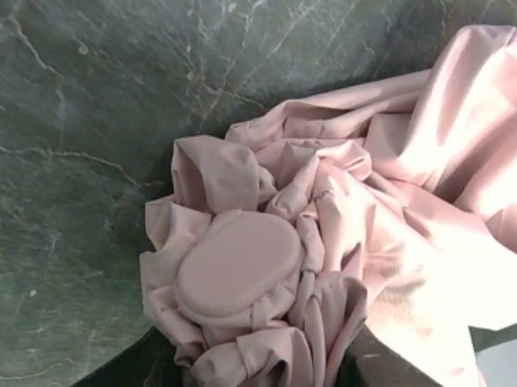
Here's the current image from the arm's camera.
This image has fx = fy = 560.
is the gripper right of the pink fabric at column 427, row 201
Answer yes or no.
no
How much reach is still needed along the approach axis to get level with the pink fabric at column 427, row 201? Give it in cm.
1.5 cm
